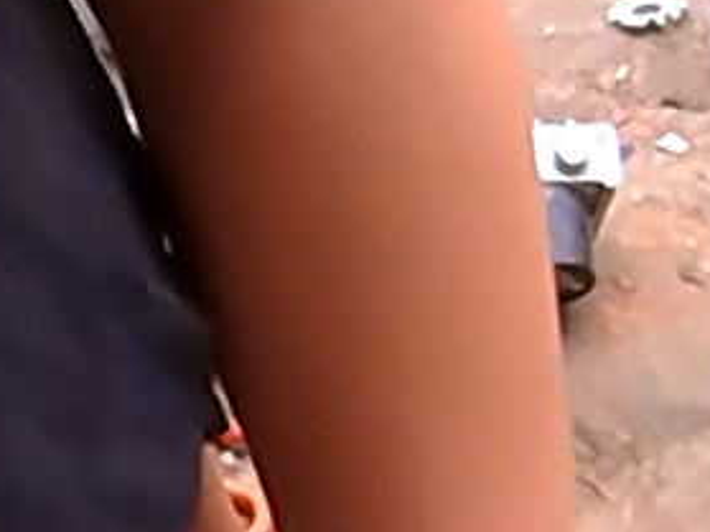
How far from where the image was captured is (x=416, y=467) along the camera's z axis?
0.860ft

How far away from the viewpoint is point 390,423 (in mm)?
262

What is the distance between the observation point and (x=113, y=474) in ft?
0.776

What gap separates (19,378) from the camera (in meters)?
0.221

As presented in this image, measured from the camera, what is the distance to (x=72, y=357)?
0.754ft

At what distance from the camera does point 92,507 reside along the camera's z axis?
23.4cm

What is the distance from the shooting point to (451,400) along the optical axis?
259 mm

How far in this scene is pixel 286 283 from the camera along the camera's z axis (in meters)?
0.260
